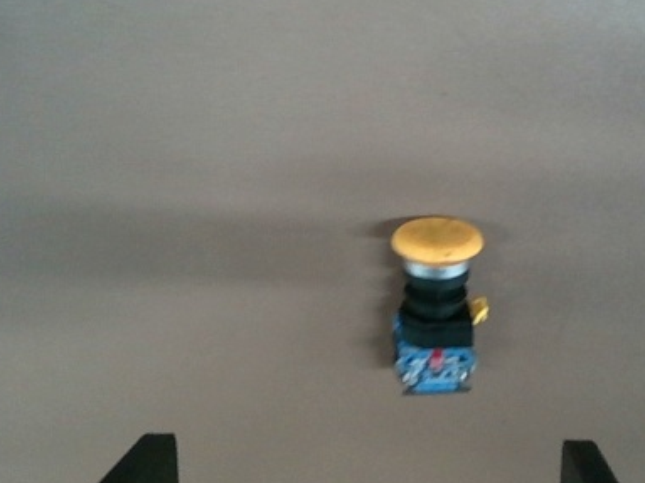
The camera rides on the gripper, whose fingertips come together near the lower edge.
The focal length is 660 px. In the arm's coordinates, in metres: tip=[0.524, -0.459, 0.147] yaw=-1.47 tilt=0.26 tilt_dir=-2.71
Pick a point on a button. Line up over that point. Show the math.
Button: pixel (435, 303)
Spot straight below the gripper: (360, 258)
Offset right in the image ≈ 0.032 m
Offset up in the image ≈ -0.011 m
Image right, in the arm's axes = (cos(yaw), sin(yaw)) = (cos(-1.47), sin(-1.47)) = (0.101, -0.995)
Image up, in the arm's axes = (-sin(yaw), cos(yaw)) = (0.995, 0.101)
Move = offset right × image right + offset up × image up = 0.032 × (0.101, -0.995) + (-0.011) × (0.995, 0.101) = (-0.008, -0.033) m
Goal = tip + move = (0.524, -0.459) + (-0.008, -0.033) = (0.516, -0.492) m
Length of the move = √((-0.008)² + (-0.033)²) = 0.034 m
Lined up before moving (within 0.02 m)? 0.034 ≥ 0.02, so no
